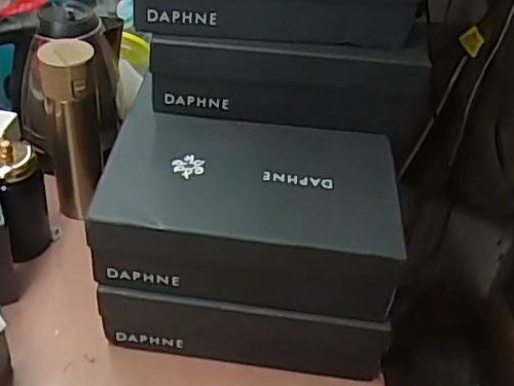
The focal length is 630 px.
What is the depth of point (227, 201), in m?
0.62
